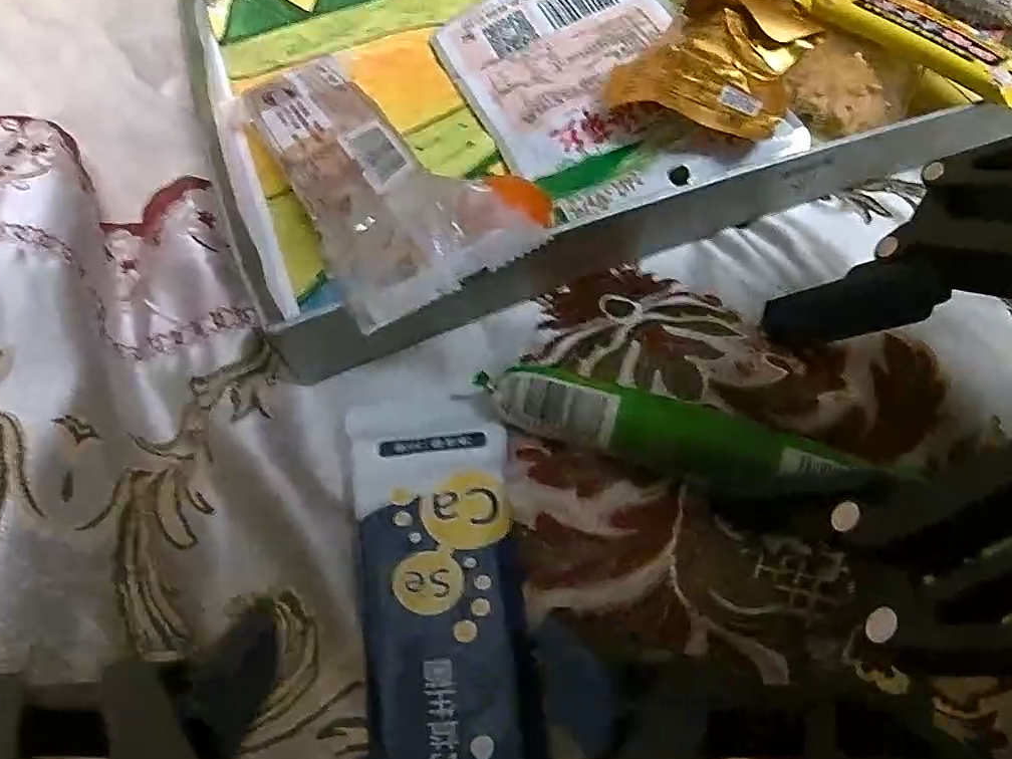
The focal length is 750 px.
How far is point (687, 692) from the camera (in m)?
0.089
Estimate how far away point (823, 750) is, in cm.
6.8
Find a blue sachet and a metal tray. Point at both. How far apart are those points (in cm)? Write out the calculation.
Blue sachet: at (453, 610), depth ≈ 16.5 cm
Metal tray: at (503, 294), depth ≈ 22.3 cm
Gap in the image plane ≈ 8.5 cm
Depth gap = 22.3 − 16.5 = 5.8 cm
Distance = √(gap in the image plane² + depth gap²) = √(8.5² + 5.8²) = 10.3 cm
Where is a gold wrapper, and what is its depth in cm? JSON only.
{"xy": [704, 68], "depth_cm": 21.6}
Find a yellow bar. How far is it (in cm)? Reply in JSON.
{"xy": [925, 38], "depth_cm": 19.9}
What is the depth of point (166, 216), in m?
0.274
